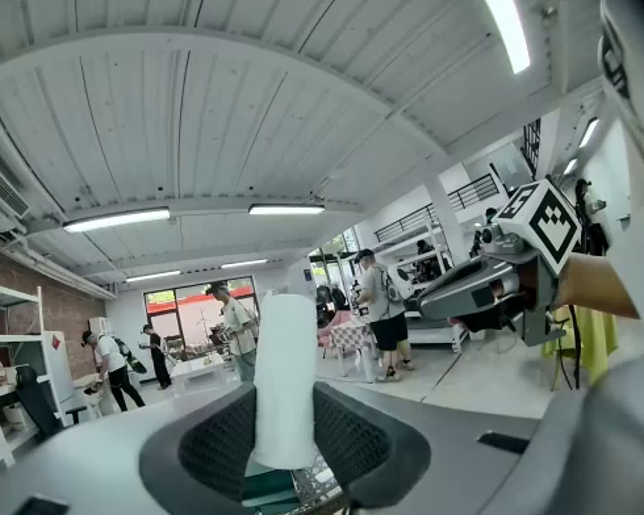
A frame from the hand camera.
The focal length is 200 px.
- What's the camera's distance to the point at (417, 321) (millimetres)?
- about 3864 millimetres
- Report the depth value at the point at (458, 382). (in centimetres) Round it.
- about 165 centimetres
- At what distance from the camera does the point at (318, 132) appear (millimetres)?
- about 2002 millimetres
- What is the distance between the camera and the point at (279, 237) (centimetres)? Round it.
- about 459 centimetres
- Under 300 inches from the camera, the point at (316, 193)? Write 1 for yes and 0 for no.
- 1
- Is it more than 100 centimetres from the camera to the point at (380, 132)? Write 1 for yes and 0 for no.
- 1
